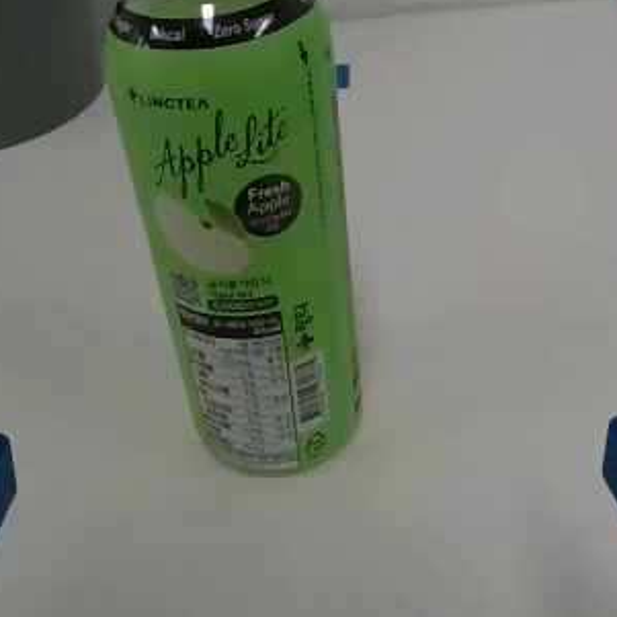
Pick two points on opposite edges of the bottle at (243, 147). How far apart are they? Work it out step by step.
Physical size ≈ 5.8 cm
Edges: (129, 170), (338, 129)
Size in the image = √((338 − 129)² + (170 − 129)²) = 213 px
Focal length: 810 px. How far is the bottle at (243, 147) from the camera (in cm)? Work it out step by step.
Distance = focal length × physical size ÷ size in the image = 810 × 5.8 ÷ 213 = 22.1 cm
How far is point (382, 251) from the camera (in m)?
0.38
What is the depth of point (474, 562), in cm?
24.7
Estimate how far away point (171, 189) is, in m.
0.21
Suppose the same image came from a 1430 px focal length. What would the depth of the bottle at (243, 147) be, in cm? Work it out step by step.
Distance = focal length × physical size ÷ size in the image = 1430 × 5.8 ÷ 213 = 38.9 cm
